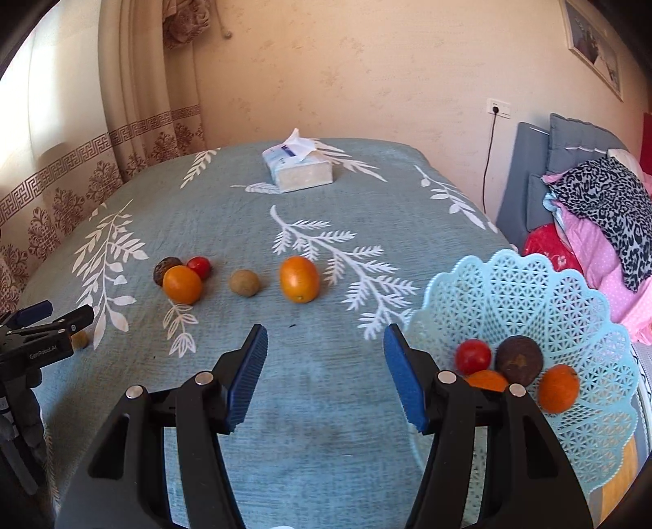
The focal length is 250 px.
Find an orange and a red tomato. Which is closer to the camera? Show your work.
Orange: at (297, 274), depth ≈ 21.0 cm
Red tomato: at (474, 353), depth ≈ 14.6 cm
Comparison: 14.6 < 21.0
Answer: red tomato
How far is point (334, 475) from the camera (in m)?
0.112
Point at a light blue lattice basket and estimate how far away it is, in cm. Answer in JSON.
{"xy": [512, 294], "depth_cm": 17.7}
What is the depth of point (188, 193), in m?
0.415
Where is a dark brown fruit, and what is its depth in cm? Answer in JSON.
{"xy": [519, 359], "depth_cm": 13.0}
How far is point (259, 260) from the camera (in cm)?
27.0
